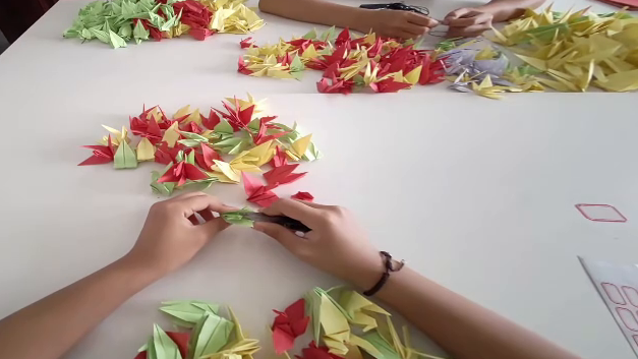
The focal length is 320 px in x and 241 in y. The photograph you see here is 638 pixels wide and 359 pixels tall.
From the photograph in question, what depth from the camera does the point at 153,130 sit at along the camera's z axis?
0.379m

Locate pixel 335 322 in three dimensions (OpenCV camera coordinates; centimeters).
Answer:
(0.6, 14.5, 30.2)

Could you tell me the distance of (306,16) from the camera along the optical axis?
2.330ft

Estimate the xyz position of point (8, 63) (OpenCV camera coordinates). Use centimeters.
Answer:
(-59.4, -29.9, 43.9)

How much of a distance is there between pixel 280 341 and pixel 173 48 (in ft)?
2.136

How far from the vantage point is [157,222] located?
0.890 ft

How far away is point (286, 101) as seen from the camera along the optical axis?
1.688ft

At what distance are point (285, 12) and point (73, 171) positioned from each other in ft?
2.236

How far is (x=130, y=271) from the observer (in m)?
0.257

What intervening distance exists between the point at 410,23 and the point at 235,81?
0.372 metres

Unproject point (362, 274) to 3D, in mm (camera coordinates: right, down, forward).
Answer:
(28, 98, 310)

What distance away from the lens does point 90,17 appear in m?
0.573

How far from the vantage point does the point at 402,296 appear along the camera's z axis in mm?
312

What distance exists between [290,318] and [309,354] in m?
0.031

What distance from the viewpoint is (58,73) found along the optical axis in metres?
0.449

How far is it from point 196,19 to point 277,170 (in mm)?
516

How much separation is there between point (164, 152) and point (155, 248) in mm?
157

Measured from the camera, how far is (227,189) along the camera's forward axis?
368 mm
